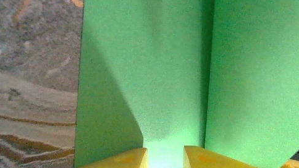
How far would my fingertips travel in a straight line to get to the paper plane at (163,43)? Distance is 1.9 in.
